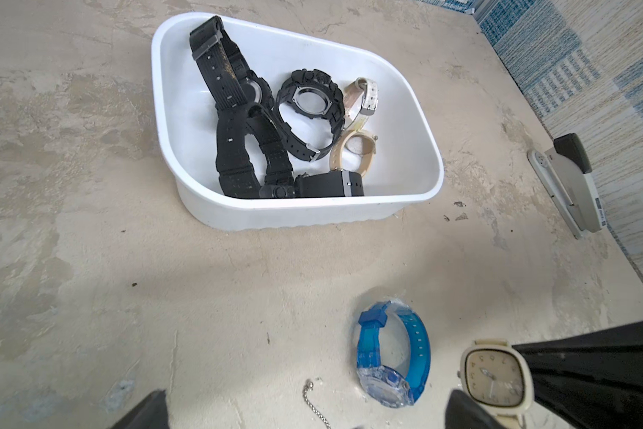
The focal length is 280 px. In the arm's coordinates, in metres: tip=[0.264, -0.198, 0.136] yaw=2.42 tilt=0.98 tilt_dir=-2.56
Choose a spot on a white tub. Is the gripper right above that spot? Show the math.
White tub: at (405, 175)
Spot straight below the gripper: (243, 396)
Error right in the image: about 0.146 m
Error up in the image: about 0.195 m
Image right, in the arm's axes = (cos(yaw), sin(yaw)) = (cos(2.42), sin(2.42)) = (-0.751, 0.661)
Image up, in the arm's axes = (-sin(yaw), cos(yaw)) = (-0.661, -0.751)
Move = error right * image right + error up * image up = 0.146 * (-0.751, 0.661) + 0.195 * (-0.661, -0.751) = (-0.239, -0.050) m
New position = tip + move = (0.264, -0.198) + (-0.239, -0.050) = (0.025, -0.248) m
Length of the move = sqrt((-0.239)^2 + (-0.050)^2) = 0.244 m
Lined up (within 0.02 m)? 0.244 >= 0.02, so no
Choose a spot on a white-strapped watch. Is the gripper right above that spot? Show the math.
White-strapped watch: at (495, 374)
Spot straight below the gripper: (243, 396)
Error right in the image: about 0.127 m
Error up in the image: about 0.010 m
Image right, in the arm's axes = (cos(yaw), sin(yaw)) = (cos(2.42), sin(2.42)) = (-0.751, 0.661)
Image up, in the arm's axes = (-sin(yaw), cos(yaw)) = (-0.661, -0.751)
Move = error right * image right + error up * image up = 0.127 * (-0.751, 0.661) + 0.010 * (-0.661, -0.751) = (-0.102, 0.076) m
New position = tip + move = (0.264, -0.198) + (-0.102, 0.076) = (0.162, -0.122) m
Length of the move = sqrt((-0.102)^2 + 0.076^2) = 0.127 m
Lined up (within 0.02 m)? 0.127 >= 0.02, so no
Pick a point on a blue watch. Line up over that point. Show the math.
Blue watch: at (397, 390)
Spot straight below the gripper: (243, 396)
Error right in the image: about 0.101 m
Error up in the image: about 0.003 m
Image right, in the arm's axes = (cos(yaw), sin(yaw)) = (cos(2.42), sin(2.42)) = (-0.751, 0.661)
Image up, in the arm's axes = (-sin(yaw), cos(yaw)) = (-0.661, -0.751)
Move = error right * image right + error up * image up = 0.101 * (-0.751, 0.661) + 0.003 * (-0.661, -0.751) = (-0.078, 0.065) m
New position = tip + move = (0.264, -0.198) + (-0.078, 0.065) = (0.186, -0.133) m
Length of the move = sqrt((-0.078)^2 + 0.065^2) = 0.102 m
Lined up already (within 0.02 m)? 0.102 >= 0.02, so no
